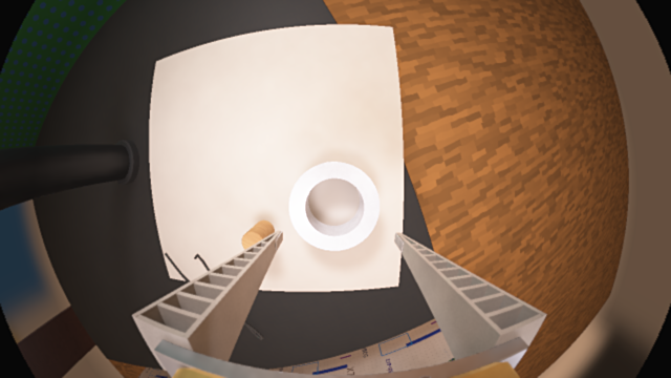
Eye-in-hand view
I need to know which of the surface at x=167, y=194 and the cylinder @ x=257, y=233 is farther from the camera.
surface at x=167, y=194
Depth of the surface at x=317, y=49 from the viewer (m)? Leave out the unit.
0.294
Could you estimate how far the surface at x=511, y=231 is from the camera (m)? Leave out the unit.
1.139
